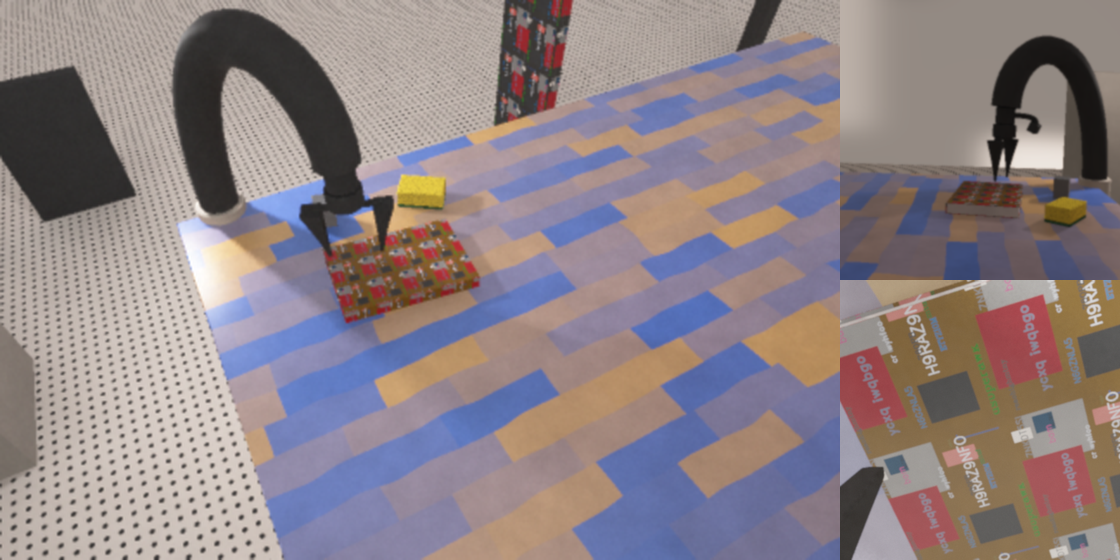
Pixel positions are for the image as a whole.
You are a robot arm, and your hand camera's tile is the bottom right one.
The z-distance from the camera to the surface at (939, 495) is 161 millimeters.
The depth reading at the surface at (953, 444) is 153 millimeters.
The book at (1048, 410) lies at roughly 147 millimeters from the camera.
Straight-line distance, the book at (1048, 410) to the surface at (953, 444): 34 millimeters.
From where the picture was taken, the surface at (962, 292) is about 132 millimeters away.
